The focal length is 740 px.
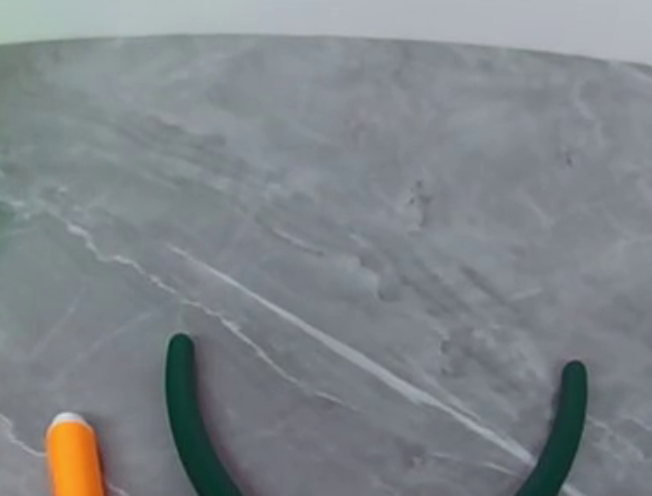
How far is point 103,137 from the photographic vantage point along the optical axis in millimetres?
355

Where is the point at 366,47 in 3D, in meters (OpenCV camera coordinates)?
(0.025, -0.121, 0.433)

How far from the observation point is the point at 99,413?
0.228m

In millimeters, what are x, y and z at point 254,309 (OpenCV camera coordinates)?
(-26, 22, 266)

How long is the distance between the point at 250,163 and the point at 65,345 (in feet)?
0.418

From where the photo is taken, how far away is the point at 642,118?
1.254 ft

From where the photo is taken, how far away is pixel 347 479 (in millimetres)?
212

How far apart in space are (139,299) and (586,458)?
16.9 centimetres

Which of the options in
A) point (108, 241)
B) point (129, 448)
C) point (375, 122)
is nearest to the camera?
point (129, 448)

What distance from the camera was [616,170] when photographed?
34.0 cm

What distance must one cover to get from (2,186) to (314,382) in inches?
7.38

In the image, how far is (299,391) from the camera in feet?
0.780

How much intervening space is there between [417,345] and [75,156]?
19.4cm

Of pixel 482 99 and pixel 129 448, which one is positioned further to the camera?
pixel 482 99

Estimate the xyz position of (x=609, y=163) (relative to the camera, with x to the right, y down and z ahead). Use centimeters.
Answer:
(14.1, -4.3, 34.6)

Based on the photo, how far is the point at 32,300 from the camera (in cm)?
26.8

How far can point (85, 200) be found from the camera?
1.035 ft

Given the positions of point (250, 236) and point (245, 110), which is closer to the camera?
point (250, 236)

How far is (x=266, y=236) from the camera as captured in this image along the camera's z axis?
0.974 feet

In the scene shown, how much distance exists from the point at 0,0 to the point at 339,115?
0.250m

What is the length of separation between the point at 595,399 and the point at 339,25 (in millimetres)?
291

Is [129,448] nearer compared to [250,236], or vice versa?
[129,448]

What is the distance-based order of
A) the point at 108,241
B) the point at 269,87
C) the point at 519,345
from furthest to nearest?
the point at 269,87 > the point at 108,241 > the point at 519,345
